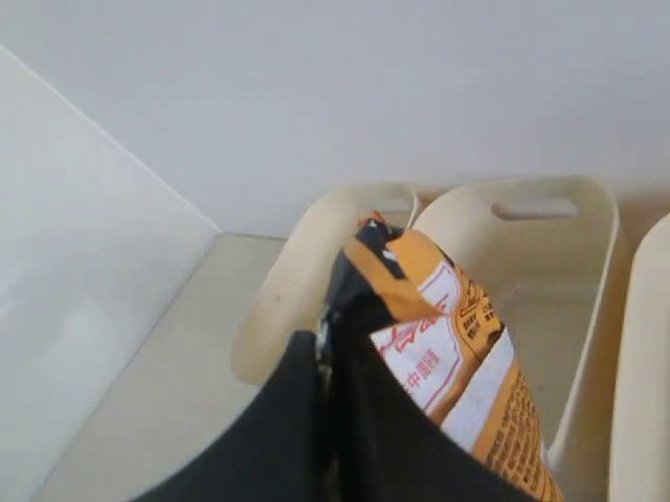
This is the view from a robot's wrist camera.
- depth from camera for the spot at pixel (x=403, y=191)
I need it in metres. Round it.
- 0.55 metres.
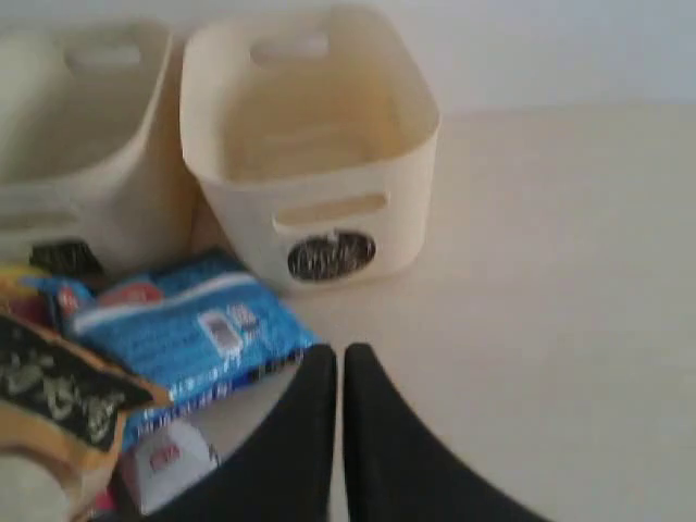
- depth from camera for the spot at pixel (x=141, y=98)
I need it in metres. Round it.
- 0.57 metres.
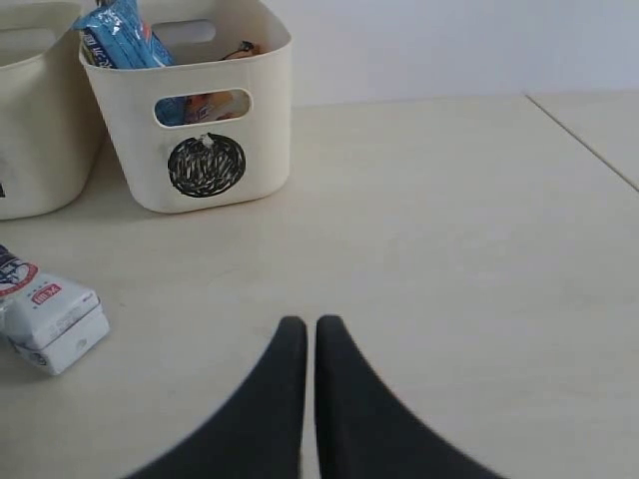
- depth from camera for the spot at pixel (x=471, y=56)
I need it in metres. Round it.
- 0.64 metres.
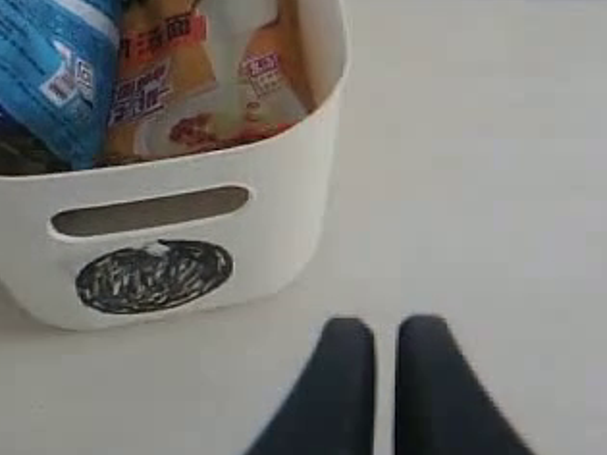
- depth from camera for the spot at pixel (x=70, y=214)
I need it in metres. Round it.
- 0.41 metres.
